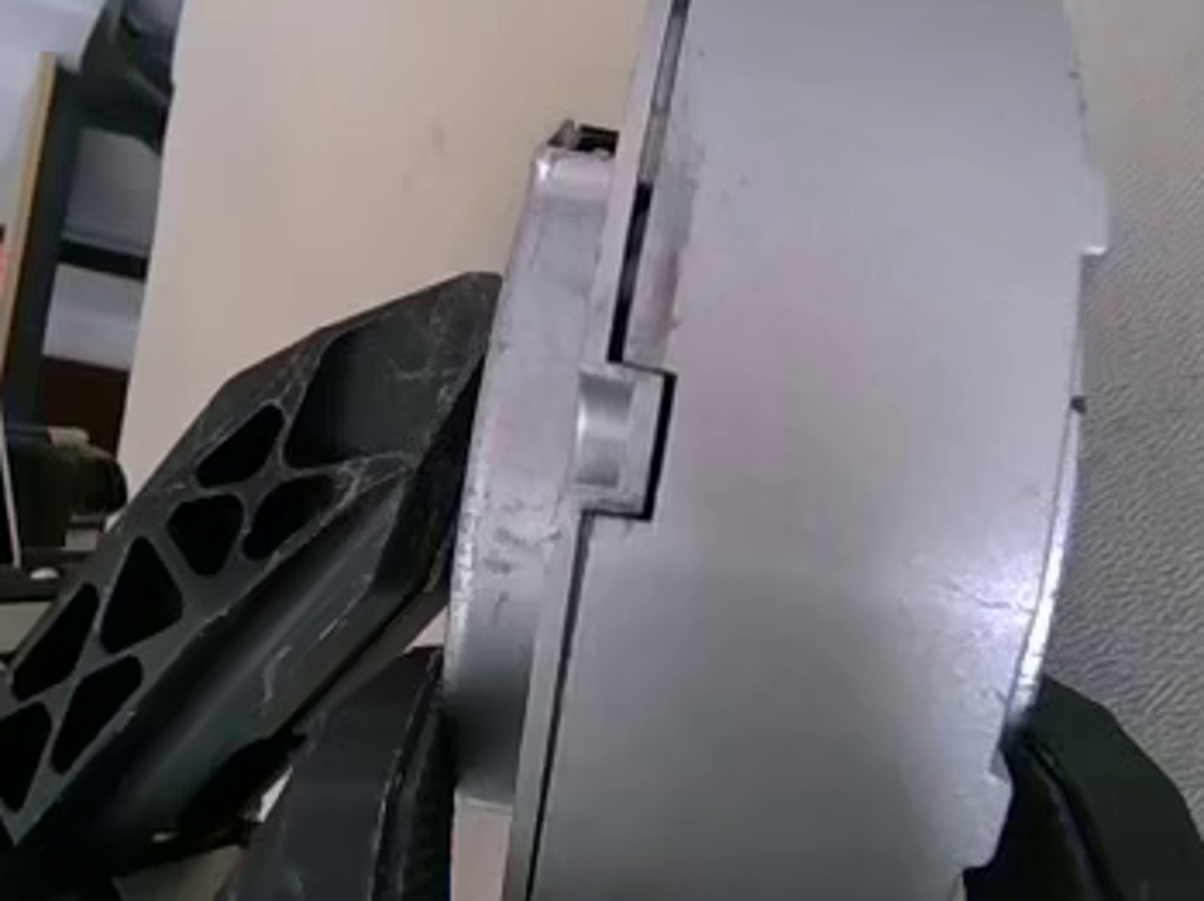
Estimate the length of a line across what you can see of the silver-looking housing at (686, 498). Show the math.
Actual size ≈ 3.4 cm
Edges: (473, 462), (1057, 561)
Size in the image = √((1057 − 473)² + (561 − 462)²) = 592 px
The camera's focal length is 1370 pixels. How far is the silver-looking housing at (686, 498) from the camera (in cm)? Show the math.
Depth = focal length × actual size ÷ size in the image = 1370 × 3.4 ÷ 592 = 7.9 cm
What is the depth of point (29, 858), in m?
0.130
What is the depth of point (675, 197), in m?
0.079
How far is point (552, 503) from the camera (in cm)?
8.0
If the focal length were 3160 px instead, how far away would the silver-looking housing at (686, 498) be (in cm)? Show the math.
Depth = focal length × actual size ÷ size in the image = 3160 × 3.4 ÷ 592 = 18.1 cm
